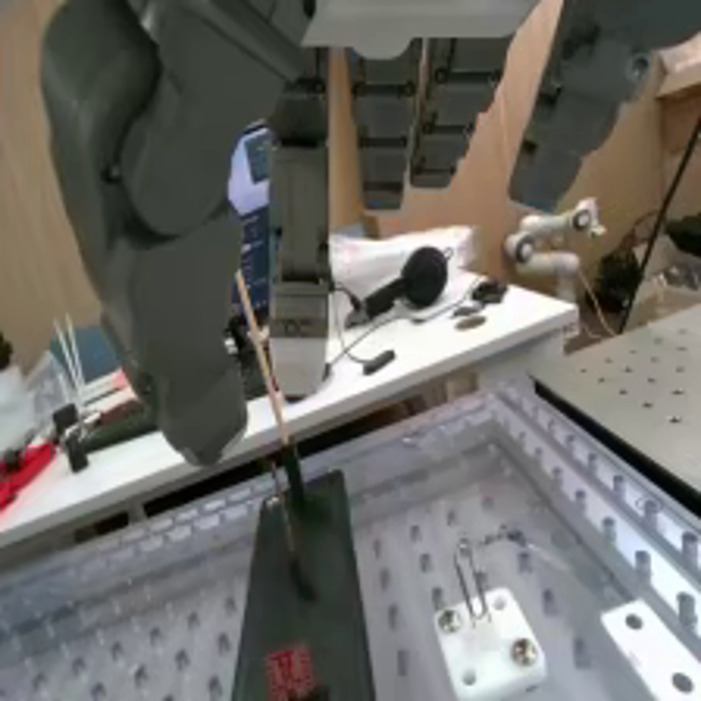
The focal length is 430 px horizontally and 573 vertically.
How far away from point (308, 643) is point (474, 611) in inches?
3.31

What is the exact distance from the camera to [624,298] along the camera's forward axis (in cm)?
264.3

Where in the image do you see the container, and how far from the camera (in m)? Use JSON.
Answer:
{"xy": [445, 420], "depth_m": 0.381}

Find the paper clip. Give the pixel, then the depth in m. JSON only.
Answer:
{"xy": [467, 577], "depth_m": 0.231}

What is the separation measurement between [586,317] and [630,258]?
37.2 centimetres

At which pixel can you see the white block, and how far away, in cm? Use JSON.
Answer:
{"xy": [492, 649], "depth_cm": 18.5}

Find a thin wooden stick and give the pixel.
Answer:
(261, 352)

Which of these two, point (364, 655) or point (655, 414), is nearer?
point (364, 655)

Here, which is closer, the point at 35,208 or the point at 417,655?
the point at 417,655

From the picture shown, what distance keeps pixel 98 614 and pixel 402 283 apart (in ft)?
2.65

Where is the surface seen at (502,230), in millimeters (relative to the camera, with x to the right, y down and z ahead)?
(873, -533, 2539)

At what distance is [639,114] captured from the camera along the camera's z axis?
265.6 cm

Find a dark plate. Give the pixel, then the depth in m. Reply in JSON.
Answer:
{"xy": [320, 586], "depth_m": 0.247}

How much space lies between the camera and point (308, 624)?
0.746 ft

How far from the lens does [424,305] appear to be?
3.197ft

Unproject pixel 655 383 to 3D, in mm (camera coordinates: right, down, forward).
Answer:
(234, 20, 331)

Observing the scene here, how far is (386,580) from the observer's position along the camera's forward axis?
246 mm

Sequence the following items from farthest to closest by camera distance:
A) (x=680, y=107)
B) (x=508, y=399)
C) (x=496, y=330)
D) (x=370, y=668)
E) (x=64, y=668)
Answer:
(x=680, y=107) → (x=496, y=330) → (x=508, y=399) → (x=64, y=668) → (x=370, y=668)

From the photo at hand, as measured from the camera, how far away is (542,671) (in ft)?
0.57

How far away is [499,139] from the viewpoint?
2473 millimetres

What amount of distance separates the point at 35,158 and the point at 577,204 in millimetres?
3114

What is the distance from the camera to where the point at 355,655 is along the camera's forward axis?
20.4 centimetres
